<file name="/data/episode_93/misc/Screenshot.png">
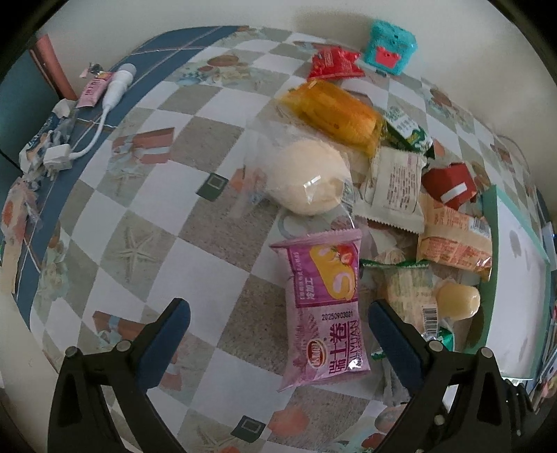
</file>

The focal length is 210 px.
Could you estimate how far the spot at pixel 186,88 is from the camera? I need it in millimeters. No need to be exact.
211 millimeters.
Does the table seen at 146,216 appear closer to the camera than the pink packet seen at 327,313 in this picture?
No.
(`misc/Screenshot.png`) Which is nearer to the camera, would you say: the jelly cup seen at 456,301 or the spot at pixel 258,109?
The jelly cup seen at 456,301.
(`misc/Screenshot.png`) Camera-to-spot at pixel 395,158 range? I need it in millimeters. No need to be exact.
163 millimeters.
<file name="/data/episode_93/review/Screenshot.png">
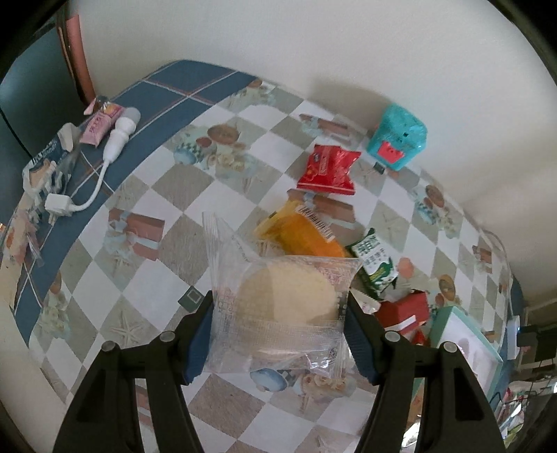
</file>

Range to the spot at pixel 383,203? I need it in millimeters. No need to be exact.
289 millimeters.
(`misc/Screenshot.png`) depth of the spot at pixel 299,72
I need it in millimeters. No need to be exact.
226 millimeters.
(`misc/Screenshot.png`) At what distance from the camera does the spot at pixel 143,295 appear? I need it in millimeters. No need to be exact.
143 millimeters.
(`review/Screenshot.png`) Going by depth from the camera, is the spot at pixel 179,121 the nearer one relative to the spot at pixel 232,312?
No.
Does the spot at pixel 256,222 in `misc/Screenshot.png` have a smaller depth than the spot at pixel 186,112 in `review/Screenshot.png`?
Yes.
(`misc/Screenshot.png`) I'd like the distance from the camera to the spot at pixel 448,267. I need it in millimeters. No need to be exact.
159 millimeters.
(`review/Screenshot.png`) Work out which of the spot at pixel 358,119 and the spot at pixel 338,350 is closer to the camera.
The spot at pixel 338,350.
